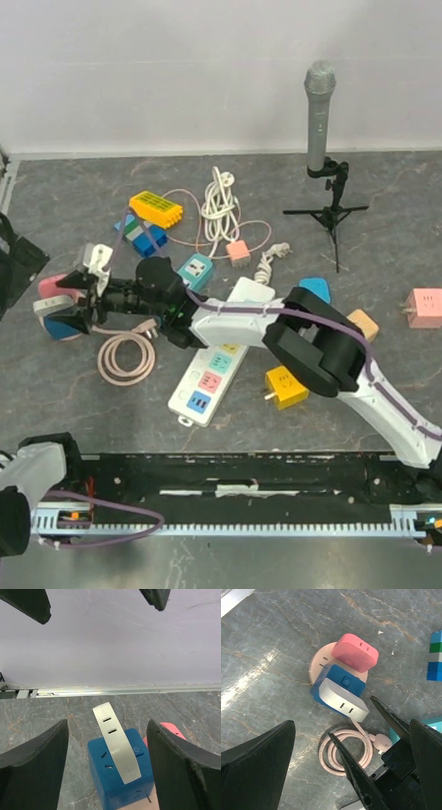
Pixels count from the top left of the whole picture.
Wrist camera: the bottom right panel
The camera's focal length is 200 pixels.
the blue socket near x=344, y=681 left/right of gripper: left
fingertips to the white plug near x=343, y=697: 86 mm
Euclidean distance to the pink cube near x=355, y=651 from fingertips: 173 mm
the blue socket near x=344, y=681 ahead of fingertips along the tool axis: 119 mm
